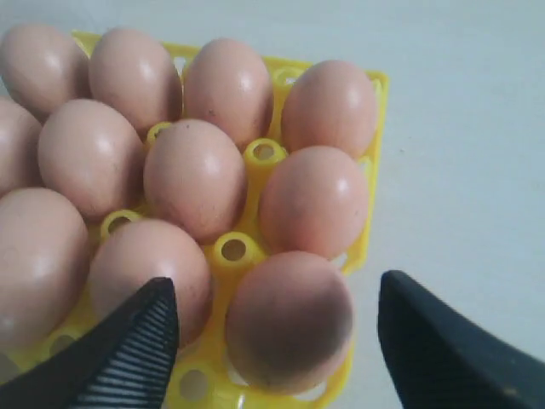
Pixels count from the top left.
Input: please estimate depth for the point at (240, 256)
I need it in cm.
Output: 16 centimeters
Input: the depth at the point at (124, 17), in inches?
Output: 13 inches
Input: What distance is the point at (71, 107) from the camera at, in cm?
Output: 16 centimeters
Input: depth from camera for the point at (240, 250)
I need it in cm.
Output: 16 centimeters
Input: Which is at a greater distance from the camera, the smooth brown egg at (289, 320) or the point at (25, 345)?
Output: the point at (25, 345)
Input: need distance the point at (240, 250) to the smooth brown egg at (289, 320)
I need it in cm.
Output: 4 centimeters
